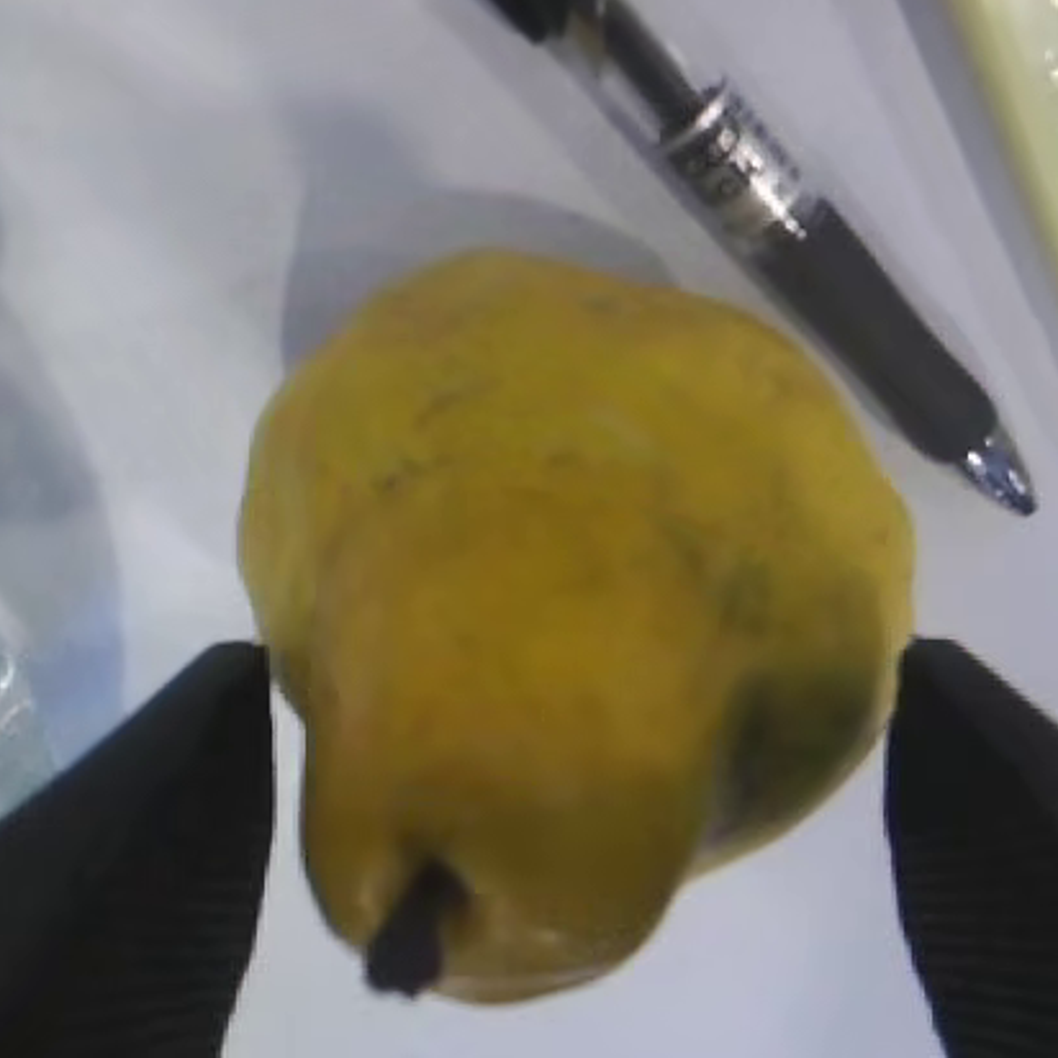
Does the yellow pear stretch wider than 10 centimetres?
no

